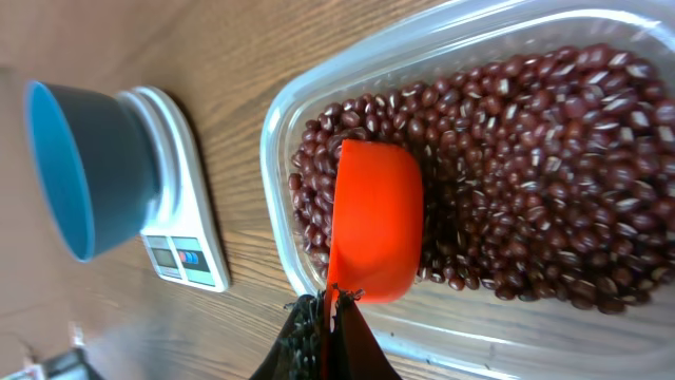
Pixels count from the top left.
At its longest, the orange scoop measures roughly 6 centimetres.
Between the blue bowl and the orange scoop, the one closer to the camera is the orange scoop.
